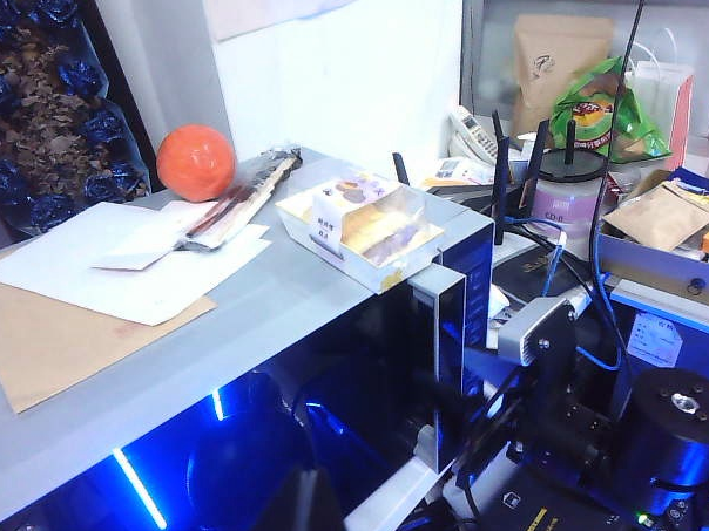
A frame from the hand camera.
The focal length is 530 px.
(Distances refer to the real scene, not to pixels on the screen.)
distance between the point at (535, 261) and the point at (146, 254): 0.591 m
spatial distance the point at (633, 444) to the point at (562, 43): 0.956 m
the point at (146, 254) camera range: 0.474 m
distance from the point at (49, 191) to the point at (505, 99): 1.032 m
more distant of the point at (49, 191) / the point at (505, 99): the point at (505, 99)
